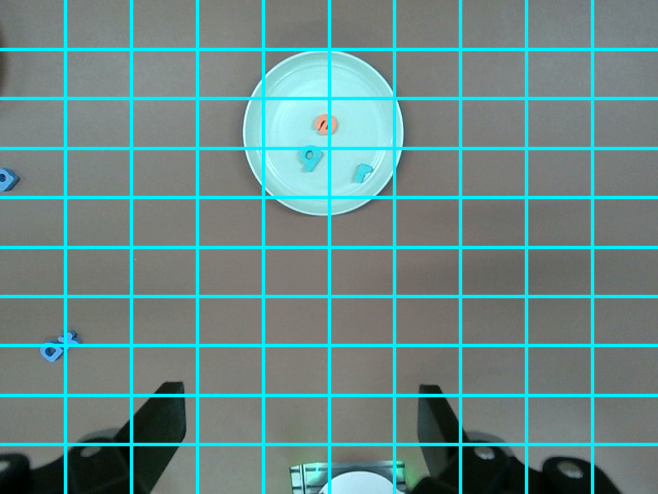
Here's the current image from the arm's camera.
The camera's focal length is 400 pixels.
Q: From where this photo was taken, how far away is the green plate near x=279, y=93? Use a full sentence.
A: The scene depth at the green plate near x=279, y=93 is 0.492 m.
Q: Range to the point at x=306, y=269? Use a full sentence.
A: From the viewpoint of this photo, the point at x=306, y=269 is 0.569 m away.
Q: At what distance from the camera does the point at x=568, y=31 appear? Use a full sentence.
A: The camera sees the point at x=568, y=31 at a depth of 0.479 m.
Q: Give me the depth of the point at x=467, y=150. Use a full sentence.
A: The point at x=467, y=150 sits 0.520 m from the camera.
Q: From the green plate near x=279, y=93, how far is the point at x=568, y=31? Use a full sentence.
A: The 3D distance between the green plate near x=279, y=93 and the point at x=568, y=31 comes to 0.361 m.
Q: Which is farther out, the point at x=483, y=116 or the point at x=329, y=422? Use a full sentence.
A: In this photo, of the point at x=483, y=116 and the point at x=329, y=422, the more distant one is the point at x=329, y=422.
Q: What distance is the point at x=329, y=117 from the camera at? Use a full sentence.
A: The depth of the point at x=329, y=117 is 0.500 m.
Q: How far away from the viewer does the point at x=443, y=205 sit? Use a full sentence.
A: From where the picture was taken, the point at x=443, y=205 is about 0.542 m away.
